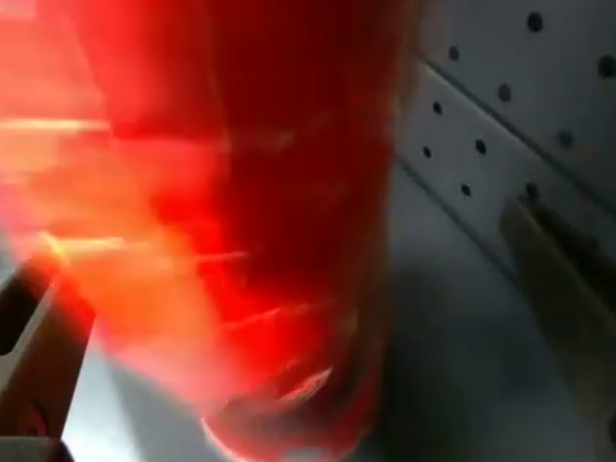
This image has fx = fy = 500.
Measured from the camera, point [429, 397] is 18.2 cm away.
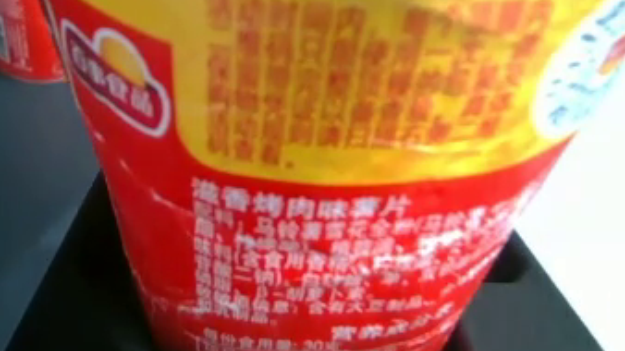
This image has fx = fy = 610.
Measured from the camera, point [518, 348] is 8.0 cm away.
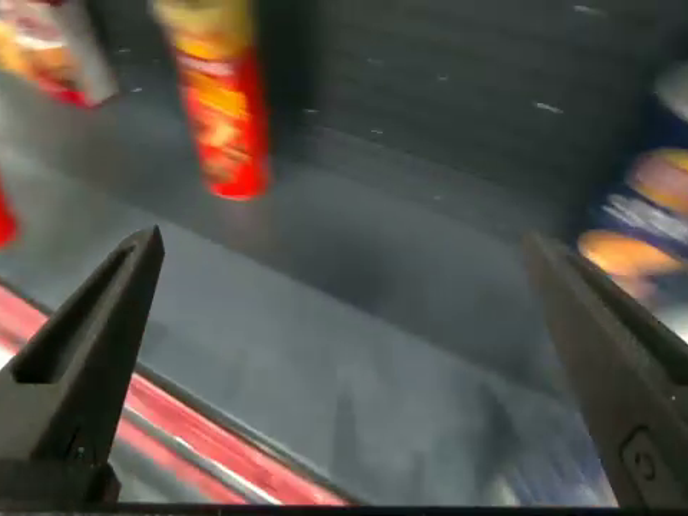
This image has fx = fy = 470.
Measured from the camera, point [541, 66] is 40.4 cm away.
